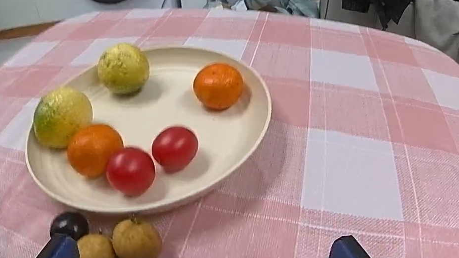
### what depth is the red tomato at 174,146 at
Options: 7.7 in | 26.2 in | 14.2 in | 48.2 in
7.7 in

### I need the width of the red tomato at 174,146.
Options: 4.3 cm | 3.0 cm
3.0 cm

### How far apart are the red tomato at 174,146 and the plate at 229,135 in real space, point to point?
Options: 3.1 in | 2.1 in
2.1 in

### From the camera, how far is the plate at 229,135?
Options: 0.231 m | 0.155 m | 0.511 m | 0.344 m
0.231 m

